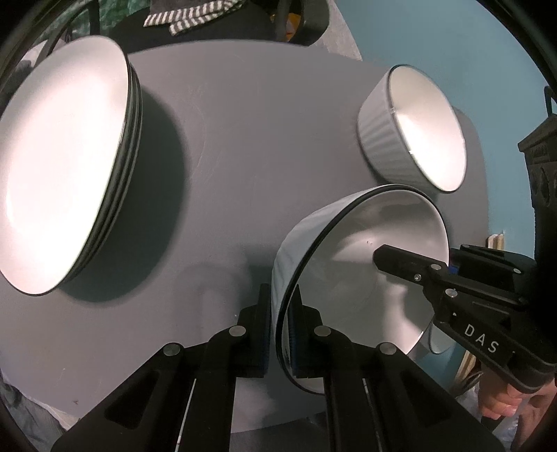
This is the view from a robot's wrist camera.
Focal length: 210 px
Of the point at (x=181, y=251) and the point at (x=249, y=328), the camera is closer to the point at (x=249, y=328).
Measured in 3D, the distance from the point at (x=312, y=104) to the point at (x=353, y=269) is 0.131 m.
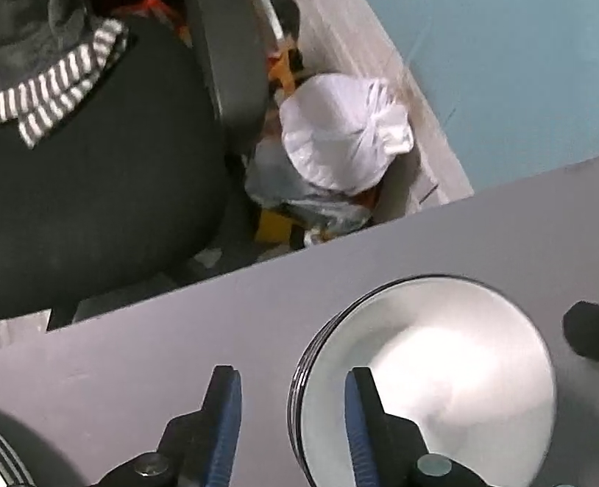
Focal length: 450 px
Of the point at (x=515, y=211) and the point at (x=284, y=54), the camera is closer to the point at (x=515, y=211).
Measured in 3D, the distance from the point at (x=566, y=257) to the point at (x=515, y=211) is 0.052 m.
